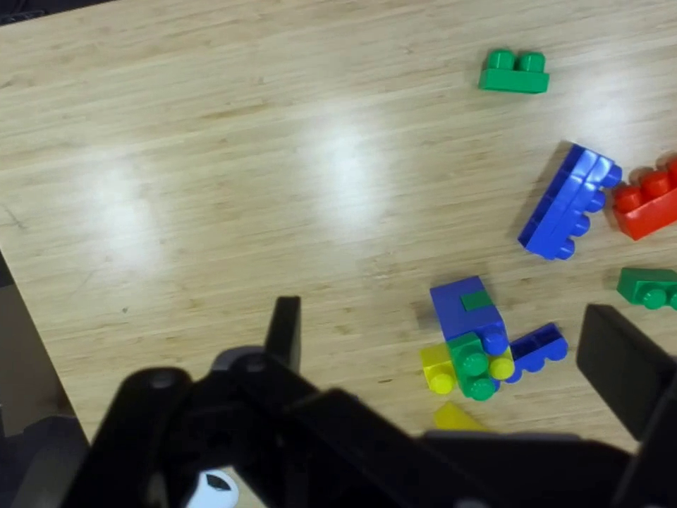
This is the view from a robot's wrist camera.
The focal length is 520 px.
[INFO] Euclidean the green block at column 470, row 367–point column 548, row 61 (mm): 330
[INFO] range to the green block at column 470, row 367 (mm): 493
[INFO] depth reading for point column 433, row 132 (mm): 574
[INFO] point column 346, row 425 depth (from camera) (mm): 88
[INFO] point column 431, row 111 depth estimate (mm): 566
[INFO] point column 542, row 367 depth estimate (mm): 636
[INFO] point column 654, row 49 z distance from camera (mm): 535
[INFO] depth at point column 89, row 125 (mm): 585
